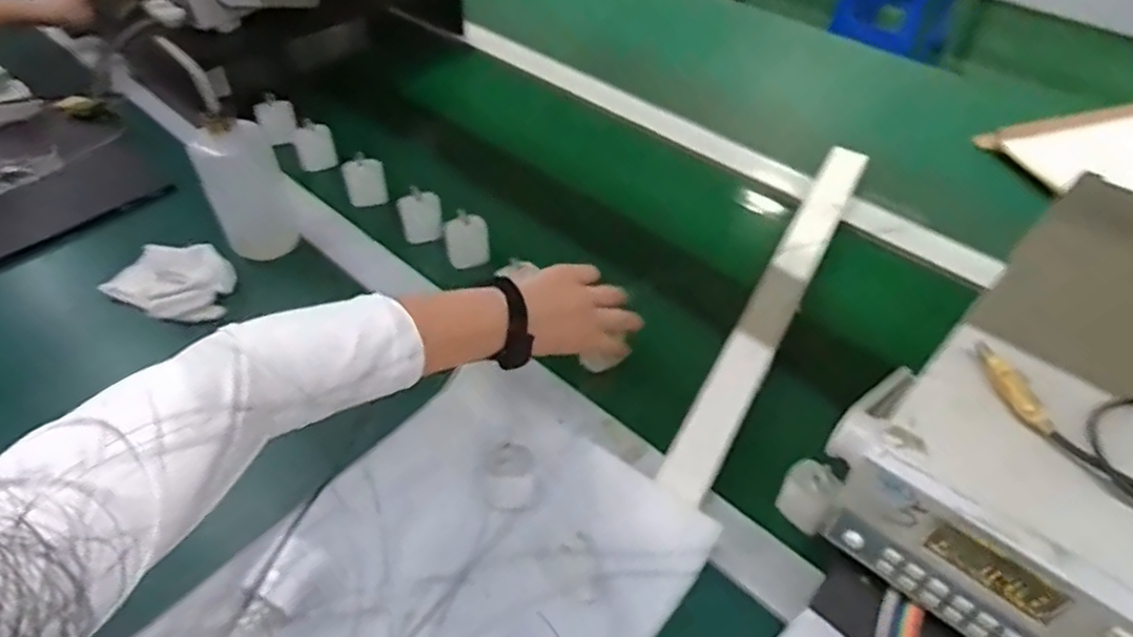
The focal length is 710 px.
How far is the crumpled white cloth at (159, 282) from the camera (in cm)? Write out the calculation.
Endpoints: (98, 286), (235, 286)
Real size ≈ 14.2 cm
Size in pixels = 235 − 98 = 137 px
Depth = focal length × real size / size in pixels = 710 × 14.2 / 137 = 73.6 cm
